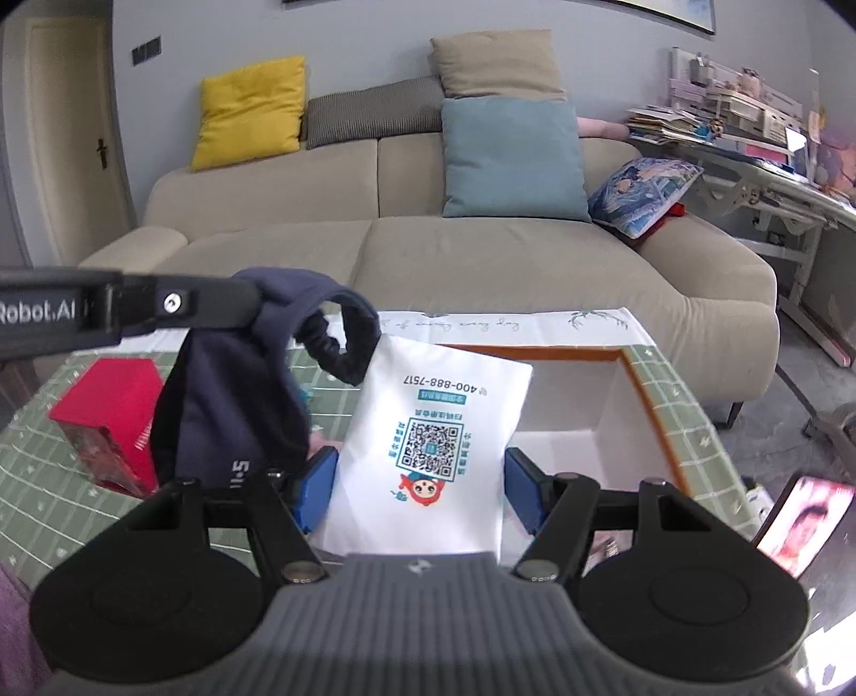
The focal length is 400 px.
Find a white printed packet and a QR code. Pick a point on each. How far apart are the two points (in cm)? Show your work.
White printed packet: pixel (435, 419), depth ≈ 13.8 cm
QR code: pixel (429, 450), depth ≈ 13.2 cm
Gap in the image plane ≈ 1.0 cm
Depth gap = 13.8 - 13.2 = 0.6 cm
Distance = √(gap in the image plane² + depth gap²) = √(1.0² + 0.6²) = 1.2 cm
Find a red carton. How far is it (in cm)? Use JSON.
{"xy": [105, 414], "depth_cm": 31.4}
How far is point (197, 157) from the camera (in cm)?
119.0
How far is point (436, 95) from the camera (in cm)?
115.3
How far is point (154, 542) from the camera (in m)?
0.056
